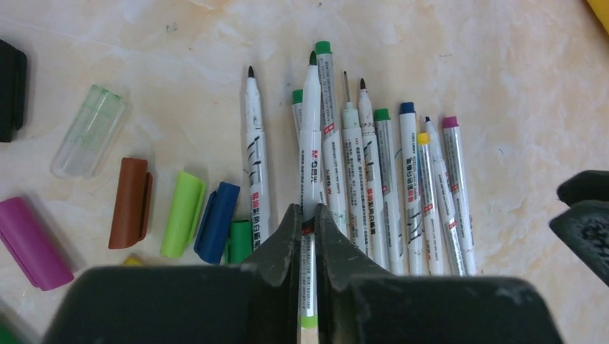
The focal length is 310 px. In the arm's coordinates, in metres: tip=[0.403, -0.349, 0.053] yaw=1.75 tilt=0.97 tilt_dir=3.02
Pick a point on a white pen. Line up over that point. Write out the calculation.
White pen: pixel (256, 147)
Where the gripper would land: (286, 207)
Gap right in the image ≈ -0.020 m
Gap up in the image ≈ 0.033 m
Image right, in the arm's axes = (cos(yaw), sin(yaw)) = (cos(1.75), sin(1.75)) = (-0.178, 0.984)
Image up, in the arm's axes = (-sin(yaw), cos(yaw)) = (-0.984, -0.178)
Move = gap right * image right + gap up * image up = -0.020 * (-0.178, 0.984) + 0.033 * (-0.984, -0.178) = (-0.029, -0.026) m
Target = tip + move = (0.403, -0.349) + (-0.029, -0.026) = (0.374, -0.375) m
Distance to move = sqrt((-0.029)^2 + (-0.026)^2) = 0.039 m
Lined up to begin with (within 0.02 m)? 0.039 >= 0.02, so no
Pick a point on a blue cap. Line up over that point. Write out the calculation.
Blue cap: pixel (210, 243)
Where the gripper would land: (286, 207)
Gap right in the image ≈ -0.044 m
Gap up in the image ≈ -0.016 m
Image right, in the arm's axes = (cos(yaw), sin(yaw)) = (cos(1.75), sin(1.75)) = (-0.178, 0.984)
Image up, in the arm's axes = (-sin(yaw), cos(yaw)) = (-0.984, -0.178)
Move = gap right * image right + gap up * image up = -0.044 * (-0.178, 0.984) + (-0.016) * (-0.984, -0.178) = (0.024, -0.040) m
Target = tip + move = (0.403, -0.349) + (0.024, -0.040) = (0.427, -0.389) m
Distance to move = sqrt(0.024^2 + (-0.040)^2) = 0.047 m
Lined up to begin with (within 0.02 m)? 0.047 >= 0.02, so no
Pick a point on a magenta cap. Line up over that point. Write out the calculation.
Magenta cap: pixel (43, 265)
Where the gripper would land: (286, 207)
Gap right in the image ≈ -0.111 m
Gap up in the image ≈ -0.022 m
Image right, in the arm's axes = (cos(yaw), sin(yaw)) = (cos(1.75), sin(1.75)) = (-0.178, 0.984)
Image up, in the arm's axes = (-sin(yaw), cos(yaw)) = (-0.984, -0.178)
Move = gap right * image right + gap up * image up = -0.111 * (-0.178, 0.984) + (-0.022) * (-0.984, -0.178) = (0.041, -0.105) m
Target = tip + move = (0.403, -0.349) + (0.041, -0.105) = (0.444, -0.454) m
Distance to move = sqrt(0.041^2 + (-0.105)^2) = 0.113 m
Lined up to begin with (within 0.02 m)? 0.113 >= 0.02, so no
